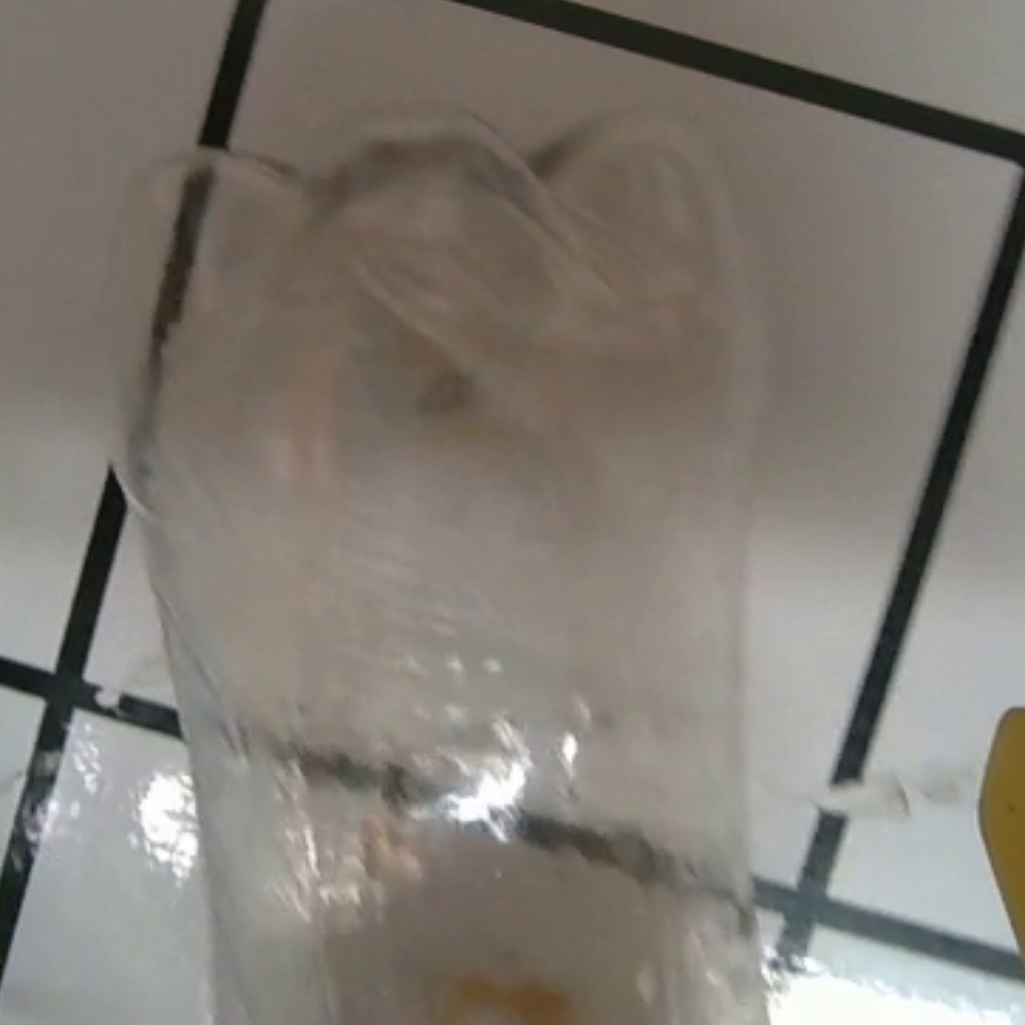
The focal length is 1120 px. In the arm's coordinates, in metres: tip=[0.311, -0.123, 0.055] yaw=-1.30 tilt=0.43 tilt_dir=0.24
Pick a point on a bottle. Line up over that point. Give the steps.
Bottle: at (440, 403)
Going straight down, the gripper lands at: (471, 611)
Error right in the image: about -0.004 m
Error up in the image: about 0.027 m
Image right, in the arm's axes = (cos(yaw), sin(yaw)) = (cos(-1.30), sin(-1.30)) = (0.267, -0.964)
Image up, in the arm's axes = (-sin(yaw), cos(yaw)) = (0.964, 0.267)
Move = error right * image right + error up * image up = -0.004 * (0.267, -0.964) + 0.027 * (0.964, 0.267) = (0.025, 0.011) m
Target = tip + move = (0.311, -0.123) + (0.025, 0.011) = (0.336, -0.112) m
Distance to move = sqrt(0.025^2 + 0.011^2) = 0.027 m
Lined up already (within 0.02 m)? 0.027 >= 0.02, so no
